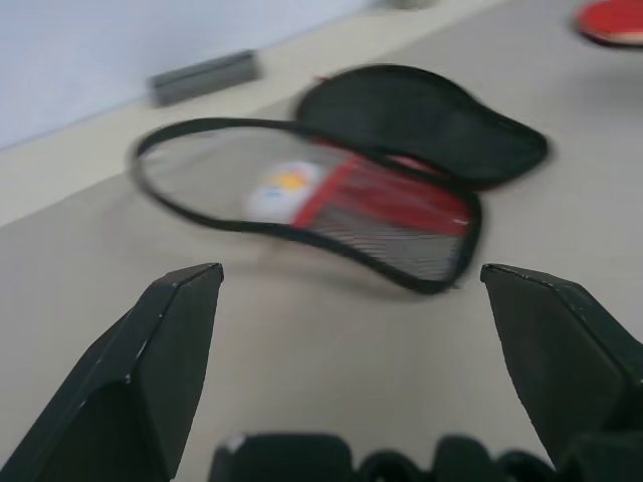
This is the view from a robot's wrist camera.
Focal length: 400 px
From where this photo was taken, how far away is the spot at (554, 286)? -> 7.6 centimeters
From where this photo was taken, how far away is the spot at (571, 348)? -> 6.9 centimeters
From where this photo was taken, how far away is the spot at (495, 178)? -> 32.2 centimeters
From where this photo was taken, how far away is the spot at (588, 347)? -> 6.5 centimeters
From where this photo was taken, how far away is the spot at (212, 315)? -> 9.5 centimeters
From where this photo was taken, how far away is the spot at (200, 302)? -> 8.5 centimeters
